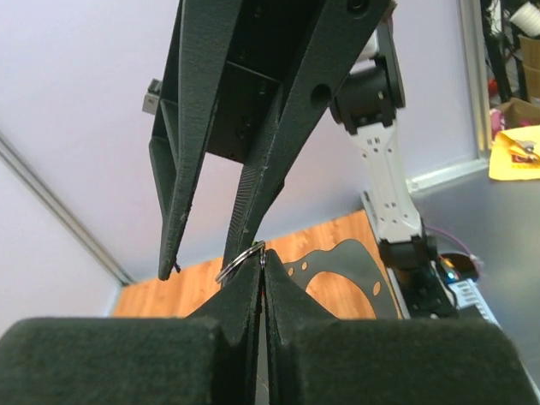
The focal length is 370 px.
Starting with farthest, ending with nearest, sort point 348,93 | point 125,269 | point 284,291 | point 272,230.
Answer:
point 125,269, point 272,230, point 348,93, point 284,291

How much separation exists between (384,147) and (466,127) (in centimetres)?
45.5

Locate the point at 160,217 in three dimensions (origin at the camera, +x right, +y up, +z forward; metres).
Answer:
(-0.290, -0.039, 0.973)

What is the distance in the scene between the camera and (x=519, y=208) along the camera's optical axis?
0.714 metres

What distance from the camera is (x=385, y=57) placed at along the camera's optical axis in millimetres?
442

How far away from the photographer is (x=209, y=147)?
0.599 ft

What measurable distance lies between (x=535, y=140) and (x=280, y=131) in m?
0.863

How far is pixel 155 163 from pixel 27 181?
0.897 m

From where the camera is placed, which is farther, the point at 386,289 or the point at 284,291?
the point at 386,289

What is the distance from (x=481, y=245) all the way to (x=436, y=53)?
0.385m

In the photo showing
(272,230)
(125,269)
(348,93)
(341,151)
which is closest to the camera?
(348,93)

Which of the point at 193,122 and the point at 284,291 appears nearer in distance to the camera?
the point at 284,291

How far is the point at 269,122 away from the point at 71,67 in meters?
0.772

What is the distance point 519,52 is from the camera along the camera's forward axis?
1.713m

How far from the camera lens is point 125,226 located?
991 millimetres

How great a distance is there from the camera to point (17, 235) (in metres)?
0.820

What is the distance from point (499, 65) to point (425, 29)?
168.5 cm

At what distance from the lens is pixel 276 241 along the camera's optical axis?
36.76 inches

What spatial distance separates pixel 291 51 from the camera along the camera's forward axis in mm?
149

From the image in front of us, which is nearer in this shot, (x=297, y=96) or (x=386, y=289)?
(x=297, y=96)

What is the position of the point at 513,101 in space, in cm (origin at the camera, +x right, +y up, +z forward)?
(117.5, 48.8, 179.2)

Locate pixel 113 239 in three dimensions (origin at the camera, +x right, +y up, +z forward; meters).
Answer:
(-0.436, -0.102, 1.017)

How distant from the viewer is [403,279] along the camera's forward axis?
64.2 centimetres
